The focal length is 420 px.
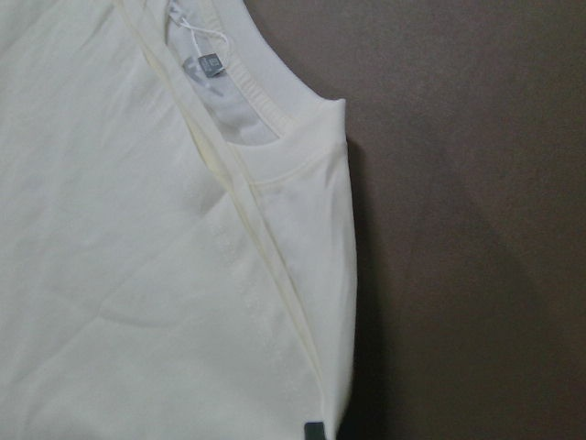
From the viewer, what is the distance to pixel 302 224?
21.3cm

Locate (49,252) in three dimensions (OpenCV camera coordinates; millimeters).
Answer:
(-159, 22, 275)

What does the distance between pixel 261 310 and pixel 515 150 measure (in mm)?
139

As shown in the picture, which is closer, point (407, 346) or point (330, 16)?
point (407, 346)

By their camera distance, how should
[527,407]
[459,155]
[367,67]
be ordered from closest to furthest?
[527,407] → [459,155] → [367,67]

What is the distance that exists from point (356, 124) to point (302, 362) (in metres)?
0.12

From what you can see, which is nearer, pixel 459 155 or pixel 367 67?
pixel 459 155

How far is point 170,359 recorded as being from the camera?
0.23 meters

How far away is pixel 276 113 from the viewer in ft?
0.74

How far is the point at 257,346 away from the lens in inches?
8.39

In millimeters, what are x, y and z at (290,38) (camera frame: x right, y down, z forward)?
(-2, -97, 230)

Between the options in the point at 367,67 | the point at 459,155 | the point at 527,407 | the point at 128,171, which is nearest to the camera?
the point at 527,407

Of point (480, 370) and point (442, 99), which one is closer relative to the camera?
point (480, 370)

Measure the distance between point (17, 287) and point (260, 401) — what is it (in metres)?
0.19

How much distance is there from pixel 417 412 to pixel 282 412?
0.207ft

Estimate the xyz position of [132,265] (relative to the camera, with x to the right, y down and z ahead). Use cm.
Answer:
(-9.5, 2.7, 24.8)

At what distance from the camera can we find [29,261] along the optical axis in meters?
0.28

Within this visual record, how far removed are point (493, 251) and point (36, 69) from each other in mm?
328

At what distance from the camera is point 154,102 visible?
25.8 cm

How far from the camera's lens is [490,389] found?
174 mm

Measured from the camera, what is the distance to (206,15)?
253 millimetres

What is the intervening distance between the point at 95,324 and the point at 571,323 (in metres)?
0.24

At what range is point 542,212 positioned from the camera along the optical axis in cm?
17.6
